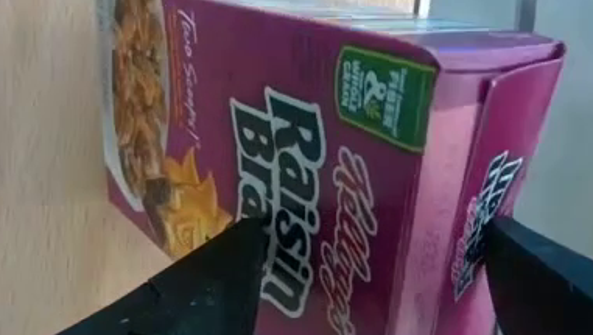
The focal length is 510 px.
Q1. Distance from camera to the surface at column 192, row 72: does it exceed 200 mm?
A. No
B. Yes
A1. A. No

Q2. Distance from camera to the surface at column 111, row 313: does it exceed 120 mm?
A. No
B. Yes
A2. A. No

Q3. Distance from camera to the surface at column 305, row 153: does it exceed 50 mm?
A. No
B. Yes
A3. B. Yes

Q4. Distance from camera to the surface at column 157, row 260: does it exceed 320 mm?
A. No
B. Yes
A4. A. No

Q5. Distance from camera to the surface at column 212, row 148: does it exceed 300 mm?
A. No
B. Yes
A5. A. No

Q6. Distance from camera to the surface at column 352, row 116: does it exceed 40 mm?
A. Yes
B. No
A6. A. Yes

